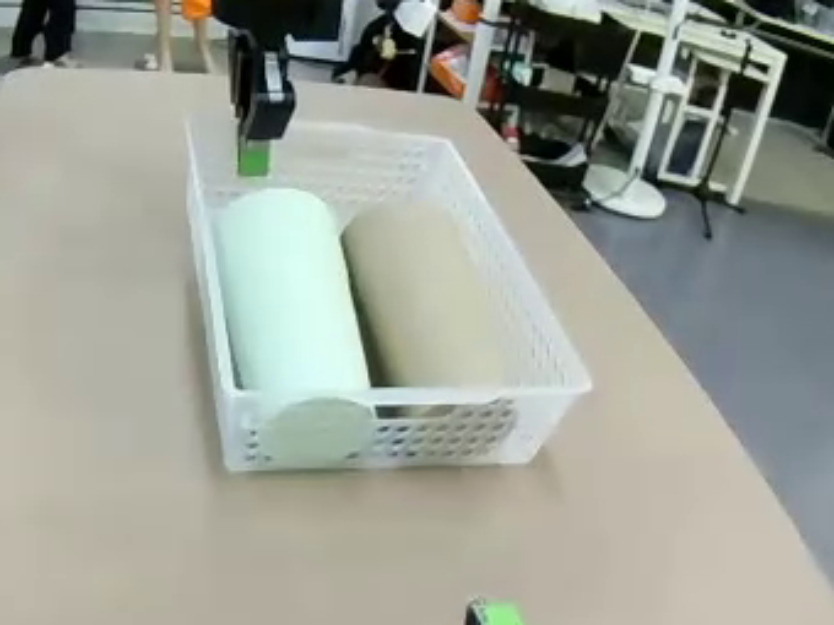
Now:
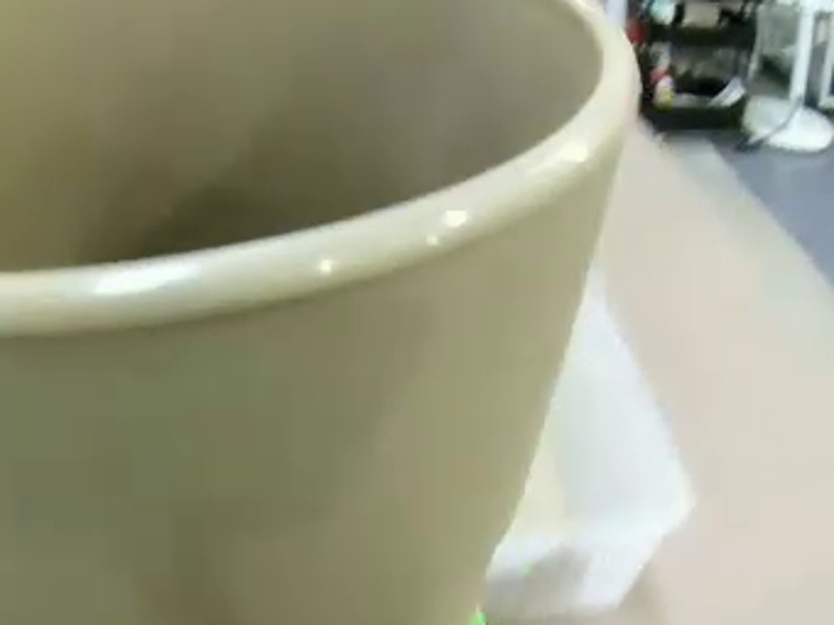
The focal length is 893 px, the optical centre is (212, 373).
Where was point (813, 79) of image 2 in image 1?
[653, 154]
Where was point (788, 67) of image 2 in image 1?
[631, 140]
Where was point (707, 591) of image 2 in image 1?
[582, 462]
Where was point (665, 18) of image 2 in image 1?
[524, 80]
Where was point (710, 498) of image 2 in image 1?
[579, 406]
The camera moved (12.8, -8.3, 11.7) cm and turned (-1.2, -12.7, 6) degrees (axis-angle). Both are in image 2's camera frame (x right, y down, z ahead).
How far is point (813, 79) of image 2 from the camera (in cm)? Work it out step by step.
Same point in image 1: (653, 154)
Lens distortion: too large to triangulate
Estimated depth ≈ 257.5 cm
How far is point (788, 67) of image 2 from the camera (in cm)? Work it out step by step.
Same point in image 1: (631, 140)
Lens distortion: too large to triangulate
Estimated depth ≈ 267.8 cm
